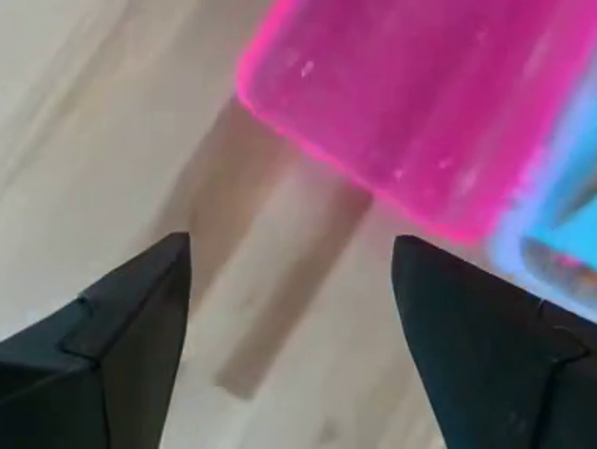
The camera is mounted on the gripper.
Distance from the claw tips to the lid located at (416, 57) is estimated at 19.1 centimetres.
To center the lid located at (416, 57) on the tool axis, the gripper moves 7.4 centimetres right and 2.1 centimetres up.
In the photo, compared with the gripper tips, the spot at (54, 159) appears higher.
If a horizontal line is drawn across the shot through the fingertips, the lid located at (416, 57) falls above it.
